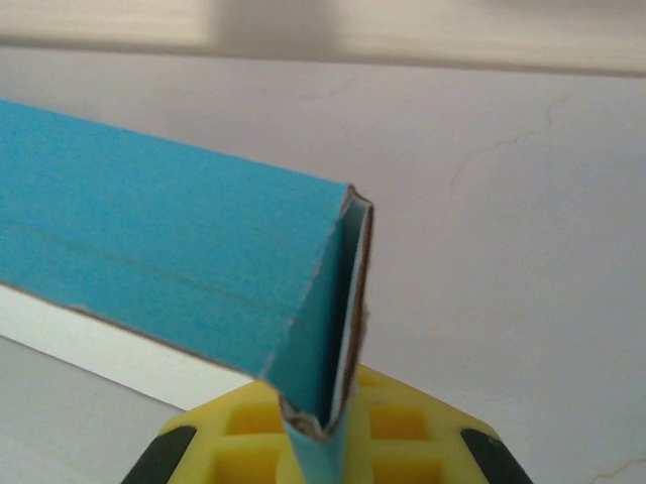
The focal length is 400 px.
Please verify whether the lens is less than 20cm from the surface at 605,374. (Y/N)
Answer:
N
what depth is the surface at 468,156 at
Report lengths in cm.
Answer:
In this image, the depth of the surface at 468,156 is roughly 39.0cm.
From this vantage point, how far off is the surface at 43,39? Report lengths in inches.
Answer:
From the lens, the surface at 43,39 is about 21.8in away.
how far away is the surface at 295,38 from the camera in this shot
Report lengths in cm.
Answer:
From the lens, the surface at 295,38 is about 48.8cm away.
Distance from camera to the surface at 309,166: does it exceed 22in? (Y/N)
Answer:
N
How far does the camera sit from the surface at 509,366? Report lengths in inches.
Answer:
Looking through the camera, the surface at 509,366 is about 11.1in away.
